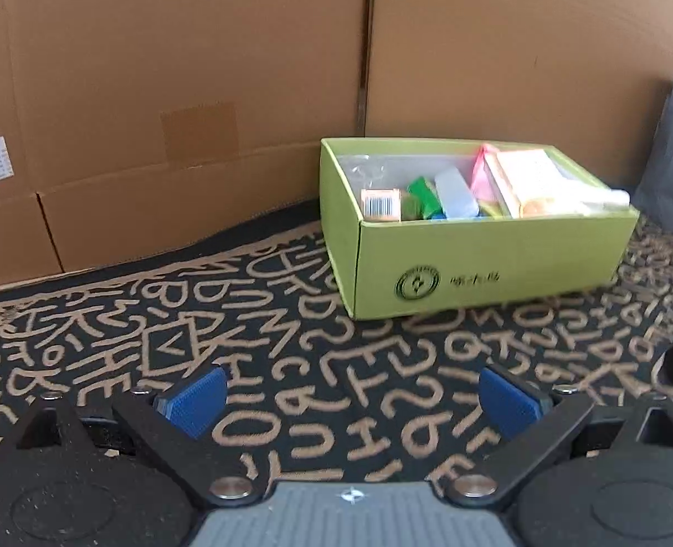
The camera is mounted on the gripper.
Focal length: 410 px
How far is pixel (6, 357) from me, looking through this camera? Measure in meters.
0.26 meters
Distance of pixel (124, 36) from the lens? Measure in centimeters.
28 centimeters
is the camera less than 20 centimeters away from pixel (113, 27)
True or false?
false
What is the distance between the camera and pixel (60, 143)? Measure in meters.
0.31 meters
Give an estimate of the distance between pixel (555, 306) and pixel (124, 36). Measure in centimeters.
45 centimeters
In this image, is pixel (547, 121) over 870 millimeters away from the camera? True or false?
false
